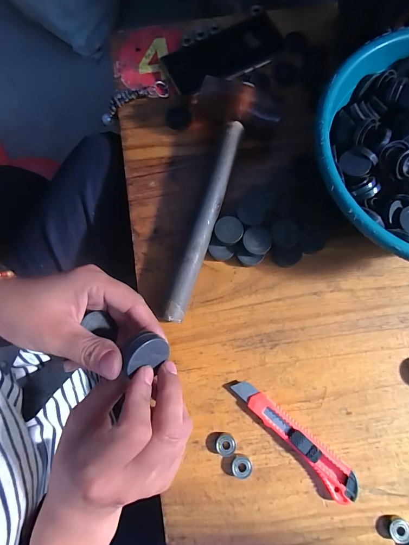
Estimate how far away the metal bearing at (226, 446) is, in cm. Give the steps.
Edges: (225, 432), (225, 457)
Actual size across the view ≈ 2.6 cm
Size in pixels = 457 − 432 = 25 px
Focal length ≈ 300 px
Distance from the camera = focal length × actual size / size in pixels = 300 × 2.6 / 25 = 31.2 cm
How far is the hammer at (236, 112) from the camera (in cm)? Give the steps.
Edges: (271, 96), (163, 318)
Actual size across the view ≈ 28.6 cm
Size in pixels = √((271 − 163)² + (318 − 96)²) = 247 px
Distance from the camera = focal length × actual size / size in pixels = 300 × 28.6 / 247 = 34.7 cm
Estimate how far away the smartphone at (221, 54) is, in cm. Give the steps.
Edges: (169, 79), (279, 31)
Actual size across the view ≈ 16.2 cm
Size in pixels = √((279 − 169)² + (79 − 31)²) = 120 px
Distance from the camera = focal length × actual size / size in pixels = 300 × 16.2 / 120 = 40.5 cm
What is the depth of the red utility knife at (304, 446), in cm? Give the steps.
Edges: (243, 381), (355, 500)
Actual size across the view ≈ 17.5 cm
Size in pixels = √((355 − 243)² + (500 − 381)²) = 163 px
Distance from the camera = focal length × actual size / size in pixels = 300 × 17.5 / 163 = 32.2 cm
